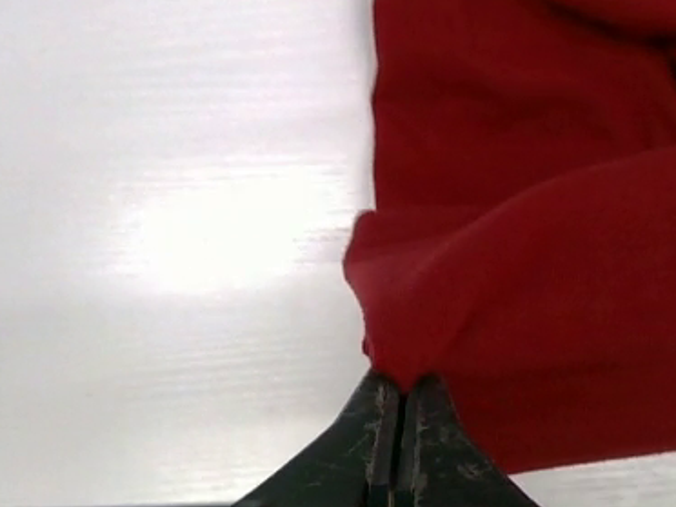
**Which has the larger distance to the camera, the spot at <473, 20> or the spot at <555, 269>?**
the spot at <473, 20>

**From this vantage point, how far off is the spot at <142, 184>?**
about 12.6 in

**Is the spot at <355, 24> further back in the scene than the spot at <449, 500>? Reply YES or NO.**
YES

